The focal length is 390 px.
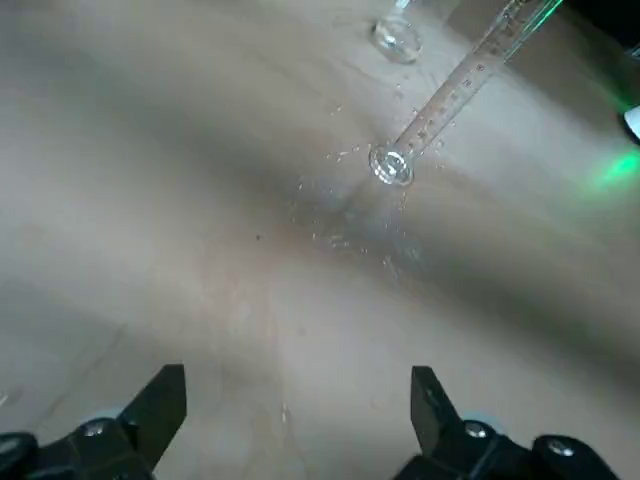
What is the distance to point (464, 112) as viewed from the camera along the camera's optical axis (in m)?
0.61

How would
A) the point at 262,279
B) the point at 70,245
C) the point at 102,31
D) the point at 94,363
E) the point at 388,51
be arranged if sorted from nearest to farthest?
the point at 94,363
the point at 70,245
the point at 262,279
the point at 102,31
the point at 388,51

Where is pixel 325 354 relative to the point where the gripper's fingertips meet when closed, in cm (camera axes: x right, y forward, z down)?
(1.1, 14.2, 3.3)

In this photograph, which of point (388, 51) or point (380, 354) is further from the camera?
point (388, 51)

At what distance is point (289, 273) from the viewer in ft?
1.05

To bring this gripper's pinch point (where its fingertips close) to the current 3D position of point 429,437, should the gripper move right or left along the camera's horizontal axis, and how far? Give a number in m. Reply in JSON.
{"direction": "right", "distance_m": 0.040}

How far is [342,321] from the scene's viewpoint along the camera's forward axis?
319 millimetres

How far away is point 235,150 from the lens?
366 millimetres

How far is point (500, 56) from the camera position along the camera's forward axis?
0.31 meters

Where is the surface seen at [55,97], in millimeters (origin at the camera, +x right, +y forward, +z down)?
(-218, 314, -121)

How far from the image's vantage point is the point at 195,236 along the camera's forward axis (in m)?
0.30

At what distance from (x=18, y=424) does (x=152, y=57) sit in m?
0.33

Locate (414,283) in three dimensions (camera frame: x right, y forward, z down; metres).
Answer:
(0.090, 0.375, 0.037)

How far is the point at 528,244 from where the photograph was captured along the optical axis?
0.49 metres

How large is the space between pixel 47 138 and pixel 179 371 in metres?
0.26

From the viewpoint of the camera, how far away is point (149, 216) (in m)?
0.29

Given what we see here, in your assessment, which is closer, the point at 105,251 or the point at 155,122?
the point at 105,251

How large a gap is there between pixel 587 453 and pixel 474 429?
24 millimetres

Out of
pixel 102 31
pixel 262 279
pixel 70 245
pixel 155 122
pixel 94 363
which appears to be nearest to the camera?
pixel 94 363

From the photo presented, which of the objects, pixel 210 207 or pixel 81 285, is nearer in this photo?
pixel 81 285

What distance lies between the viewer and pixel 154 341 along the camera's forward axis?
0.25 m

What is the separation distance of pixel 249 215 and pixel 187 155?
0.254ft

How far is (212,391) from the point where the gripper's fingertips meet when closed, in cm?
12.3

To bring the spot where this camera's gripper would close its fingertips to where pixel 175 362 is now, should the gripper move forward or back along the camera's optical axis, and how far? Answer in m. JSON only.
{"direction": "forward", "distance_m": 0.095}

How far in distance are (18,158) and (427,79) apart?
549mm

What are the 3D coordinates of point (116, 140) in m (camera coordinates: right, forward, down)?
(-0.169, 0.318, -0.087)

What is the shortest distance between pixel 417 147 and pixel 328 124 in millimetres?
105
